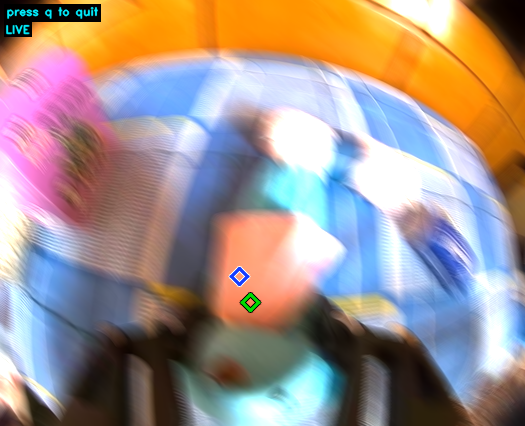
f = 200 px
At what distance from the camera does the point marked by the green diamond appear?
3.3 inches

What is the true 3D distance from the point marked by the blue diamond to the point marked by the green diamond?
0.5 inches

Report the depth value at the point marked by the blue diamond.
3.5 inches

